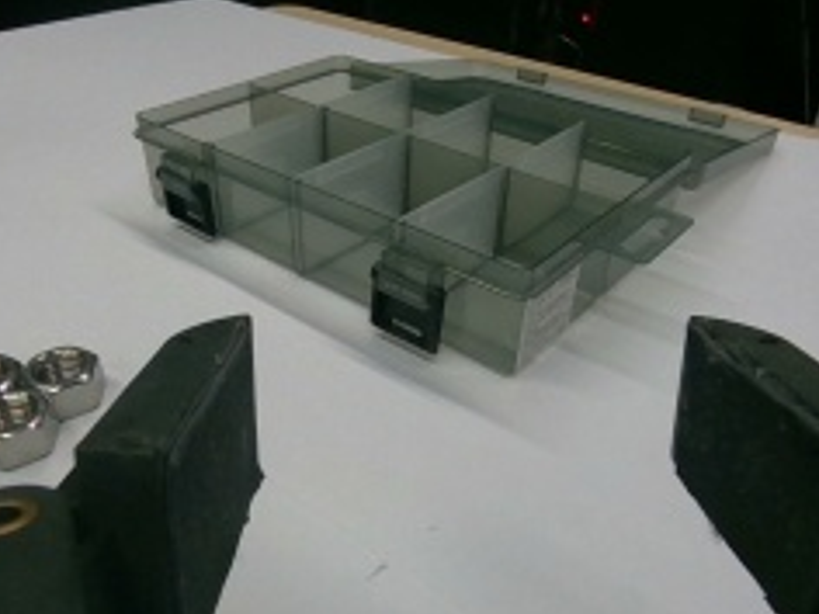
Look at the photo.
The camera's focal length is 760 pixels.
<question>What's the actual width across the silver nut at (67,376)?</question>
<answer>Approximately 1.9 centimetres</answer>
<question>How far away from the viewer does the silver nut at (67,376) sit?</question>
<answer>Approximately 22.2 centimetres</answer>
<question>The silver nut at (67,376) is how far from the grey organizer box at (456,164)?</question>
<answer>Approximately 16.3 centimetres</answer>
